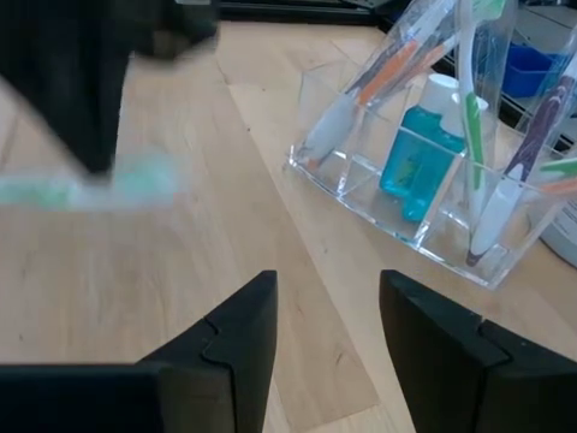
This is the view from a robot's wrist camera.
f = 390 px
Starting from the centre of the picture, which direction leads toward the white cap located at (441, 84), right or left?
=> right
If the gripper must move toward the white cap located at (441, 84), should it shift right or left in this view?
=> right
